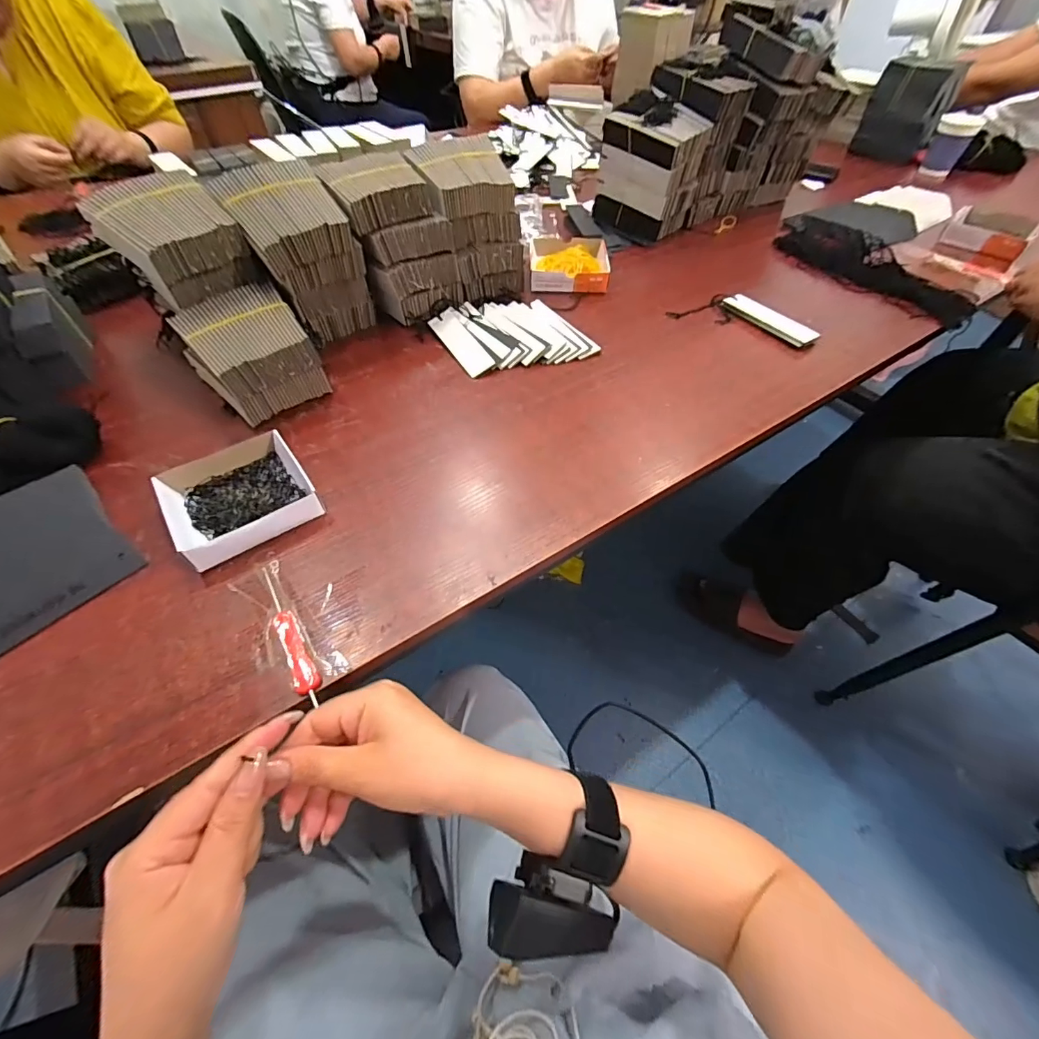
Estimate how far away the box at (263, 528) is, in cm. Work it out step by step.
Edges: (167, 530), (302, 466)
Real size ≈ 12.7 cm
Apparent size = sqrt((302 - 167)^2 + (530 - 466)^2) = 149 px
Focal length ≈ 450 px
Distance from the camera = focal length * real size / apparent size = 450 * 12.7 / 149 = 38.4 cm
